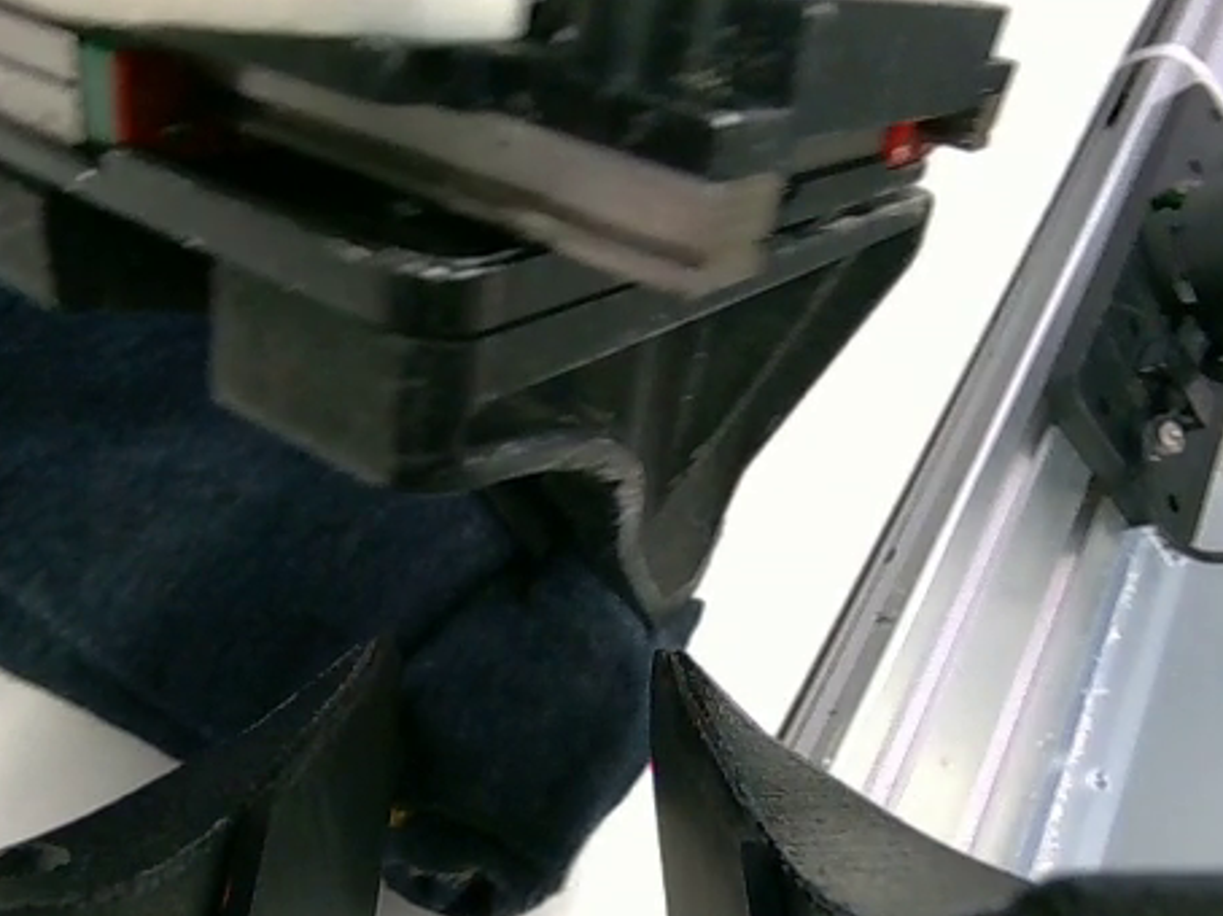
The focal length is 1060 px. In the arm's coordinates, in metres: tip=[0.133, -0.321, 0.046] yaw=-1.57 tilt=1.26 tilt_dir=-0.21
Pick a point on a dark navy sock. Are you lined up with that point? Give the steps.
Dark navy sock: at (25, 475)
Spot straight below the gripper: (502, 673)
Offset right in the image: about -0.064 m
Offset up in the image: about 0.025 m
Image right, in the arm's axes = (cos(yaw), sin(yaw)) = (cos(-1.57), sin(-1.57)) = (0.001, -1.000)
Image up, in the arm's axes = (-sin(yaw), cos(yaw)) = (1.000, 0.001)
Move = offset right * image right + offset up * image up = -0.064 * (0.001, -1.000) + 0.025 * (1.000, 0.001) = (0.025, 0.064) m
New position = tip + move = (0.133, -0.321) + (0.025, 0.064) = (0.158, -0.257) m
Length of the move = sqrt(0.025^2 + 0.064^2) = 0.069 m
Lined up (within 0.02 m)? 0.069 >= 0.02, so no
